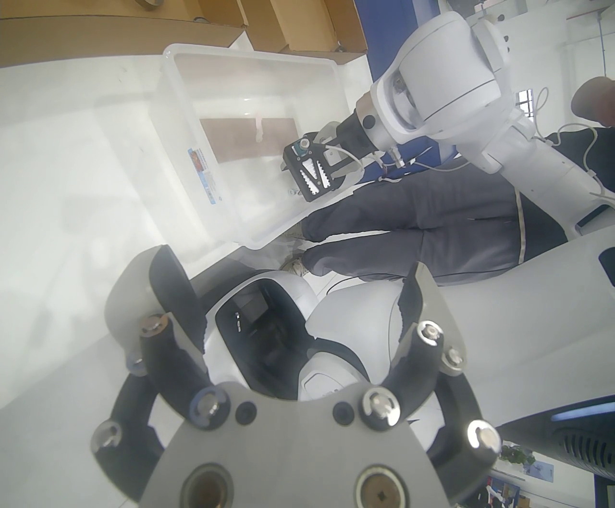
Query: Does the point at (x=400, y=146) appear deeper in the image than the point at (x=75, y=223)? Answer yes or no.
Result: Yes.
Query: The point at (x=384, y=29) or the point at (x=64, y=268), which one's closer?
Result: The point at (x=64, y=268).
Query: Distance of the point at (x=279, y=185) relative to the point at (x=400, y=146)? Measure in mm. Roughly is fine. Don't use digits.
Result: Six hundred eleven millimetres.
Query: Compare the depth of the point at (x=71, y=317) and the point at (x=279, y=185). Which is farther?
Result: The point at (x=279, y=185).
